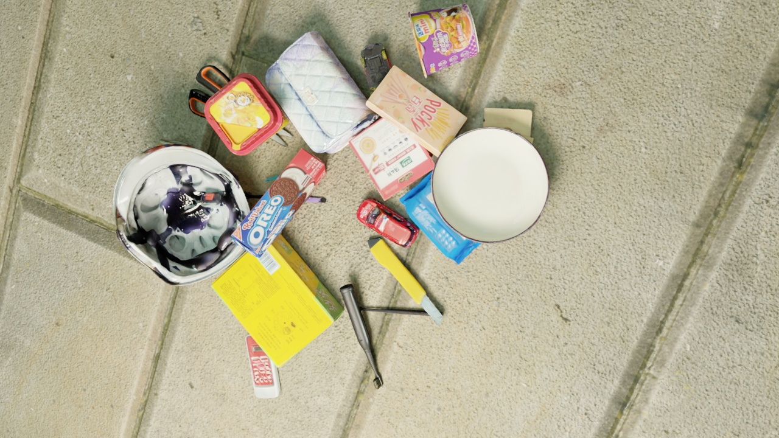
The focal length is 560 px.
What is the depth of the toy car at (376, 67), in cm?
99.2
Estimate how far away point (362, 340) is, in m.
1.040
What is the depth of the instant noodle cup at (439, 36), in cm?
92.5
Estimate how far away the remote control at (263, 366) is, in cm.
112.9
